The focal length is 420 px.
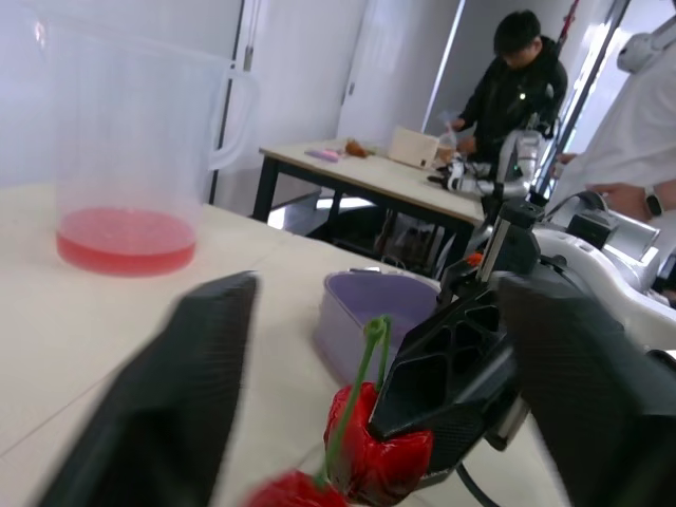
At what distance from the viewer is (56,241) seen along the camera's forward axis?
50.4 centimetres

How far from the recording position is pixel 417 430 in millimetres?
95

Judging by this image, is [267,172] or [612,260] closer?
[612,260]

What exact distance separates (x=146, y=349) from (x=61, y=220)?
48.4 centimetres

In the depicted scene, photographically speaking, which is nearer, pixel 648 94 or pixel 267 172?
pixel 648 94

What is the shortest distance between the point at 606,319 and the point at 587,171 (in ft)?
3.601

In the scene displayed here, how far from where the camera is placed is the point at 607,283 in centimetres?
14.0

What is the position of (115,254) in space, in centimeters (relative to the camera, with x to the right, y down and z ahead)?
(-24.8, 0.0, 46.1)

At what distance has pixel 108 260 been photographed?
18.13 inches

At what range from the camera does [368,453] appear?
0.292 ft

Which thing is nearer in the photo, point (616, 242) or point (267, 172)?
point (616, 242)

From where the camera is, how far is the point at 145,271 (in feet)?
1.582

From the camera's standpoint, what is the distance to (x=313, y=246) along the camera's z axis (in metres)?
0.715

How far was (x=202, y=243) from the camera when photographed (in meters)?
0.608

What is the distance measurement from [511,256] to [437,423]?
0.066 m

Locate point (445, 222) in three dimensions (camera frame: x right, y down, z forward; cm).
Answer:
(32.9, -9.7, 128.4)

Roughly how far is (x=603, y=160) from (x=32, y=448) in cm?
115.9
